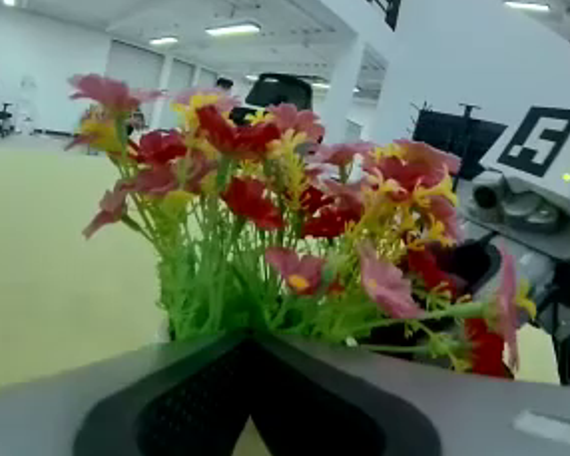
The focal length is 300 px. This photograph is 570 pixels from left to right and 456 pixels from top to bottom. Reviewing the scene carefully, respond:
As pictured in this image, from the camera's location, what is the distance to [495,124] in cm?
292.1

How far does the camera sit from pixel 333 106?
3594 millimetres

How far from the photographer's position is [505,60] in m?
2.98

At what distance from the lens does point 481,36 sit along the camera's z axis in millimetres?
3087

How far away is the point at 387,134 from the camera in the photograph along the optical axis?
392.8 cm

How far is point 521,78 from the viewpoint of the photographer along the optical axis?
2.90m

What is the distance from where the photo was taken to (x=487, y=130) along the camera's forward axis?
2.98 m

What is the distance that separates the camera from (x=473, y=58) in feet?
10.48
